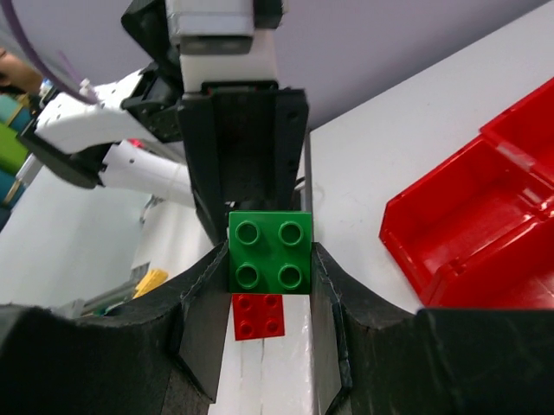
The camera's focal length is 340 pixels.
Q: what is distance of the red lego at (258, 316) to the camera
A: I'd estimate 20.9 cm.
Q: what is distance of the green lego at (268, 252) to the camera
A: I'd estimate 13.4 cm.
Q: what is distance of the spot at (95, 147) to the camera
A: I'd estimate 44.7 cm.
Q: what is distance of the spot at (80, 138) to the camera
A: I'd estimate 39.4 cm.
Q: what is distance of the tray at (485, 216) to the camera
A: I'd estimate 42.2 cm.
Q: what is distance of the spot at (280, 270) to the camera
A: I'd estimate 13.0 cm.
